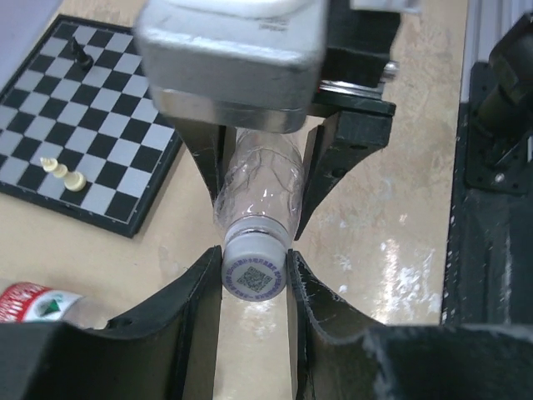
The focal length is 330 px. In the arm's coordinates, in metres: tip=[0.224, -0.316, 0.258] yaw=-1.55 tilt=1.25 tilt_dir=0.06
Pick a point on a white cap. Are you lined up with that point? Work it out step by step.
White cap: at (254, 272)
Spot straight below the gripper: (253, 256)
Offset right in the picture ≈ 0.002 m
Offset up in the picture ≈ -0.009 m
Picture right, in the arm's axes = (cos(yaw), sin(yaw)) = (cos(-1.55), sin(-1.55)) = (0.021, -1.000)
Picture up, in the arm's axes = (-sin(yaw), cos(yaw)) = (1.000, 0.021)
Move = offset right · picture right + offset up · picture up = 0.002 · (0.021, -1.000) + (-0.009) · (1.000, 0.021) = (-0.009, -0.002) m
Goal = tip + move = (0.224, -0.316) + (-0.009, -0.002) = (0.215, -0.318) m
Length of the move = √((-0.009)² + (-0.002)²) = 0.009 m
Lined up (within 0.02 m)? 0.009 < 0.02, so yes
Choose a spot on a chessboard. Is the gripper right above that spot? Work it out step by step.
Chessboard: at (93, 120)
Spot straight below the gripper: (253, 256)
Offset right in the picture ≈ -0.270 m
Offset up in the picture ≈ 0.255 m
Picture right, in the arm's axes = (cos(yaw), sin(yaw)) = (cos(-1.55), sin(-1.55)) = (0.021, -1.000)
Picture up, in the arm's axes = (-sin(yaw), cos(yaw)) = (1.000, 0.021)
Move = offset right · picture right + offset up · picture up = -0.270 · (0.021, -1.000) + 0.255 · (1.000, 0.021) = (0.249, 0.275) m
Goal = tip + move = (0.224, -0.316) + (0.249, 0.275) = (0.473, -0.041) m
Length of the move = √(0.249² + 0.275²) = 0.371 m
Lined up (within 0.02 m)? 0.371 ≥ 0.02, so no
